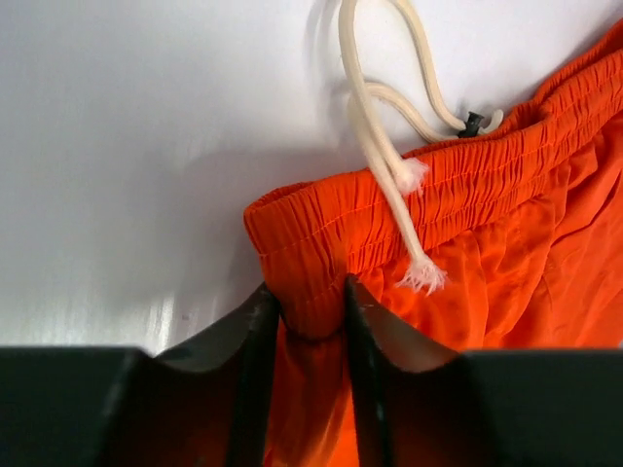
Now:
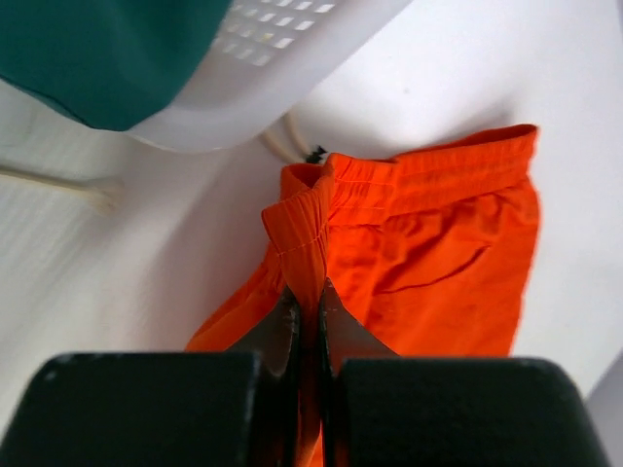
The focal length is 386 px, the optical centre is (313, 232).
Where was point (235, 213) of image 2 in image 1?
out of view
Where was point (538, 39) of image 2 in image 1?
out of view
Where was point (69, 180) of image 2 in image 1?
out of view
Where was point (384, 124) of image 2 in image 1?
out of view
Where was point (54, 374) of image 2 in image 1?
on the gripper
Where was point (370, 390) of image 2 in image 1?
on the gripper
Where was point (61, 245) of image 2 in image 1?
out of view
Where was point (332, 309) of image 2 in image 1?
on the gripper
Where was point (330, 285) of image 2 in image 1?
on the gripper
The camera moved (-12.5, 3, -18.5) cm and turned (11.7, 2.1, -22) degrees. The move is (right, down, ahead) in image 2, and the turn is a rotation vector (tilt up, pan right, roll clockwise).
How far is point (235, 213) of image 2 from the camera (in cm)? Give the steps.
Same point in image 1: out of view, so can't triangulate
Depth by eye ~ 25.0 cm
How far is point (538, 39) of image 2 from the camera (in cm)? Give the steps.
Same point in image 1: out of view, so can't triangulate
Depth by eye ~ 32.3 cm
